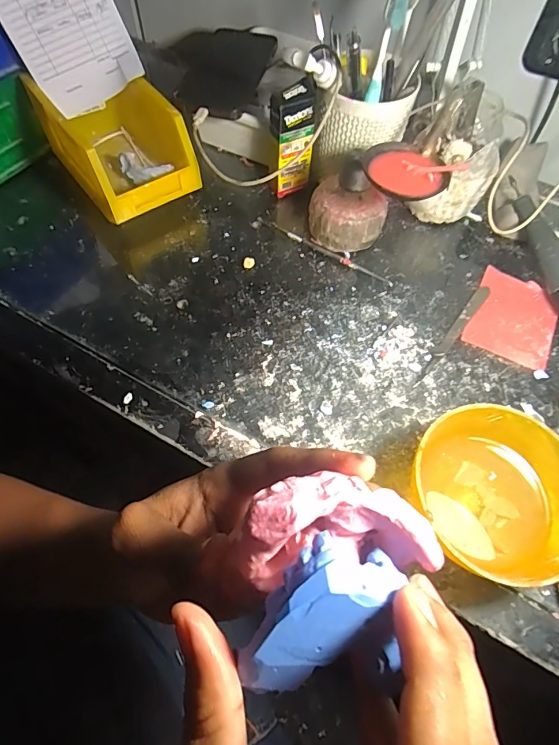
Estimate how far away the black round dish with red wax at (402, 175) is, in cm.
36.8
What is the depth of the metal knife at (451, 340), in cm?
41.0
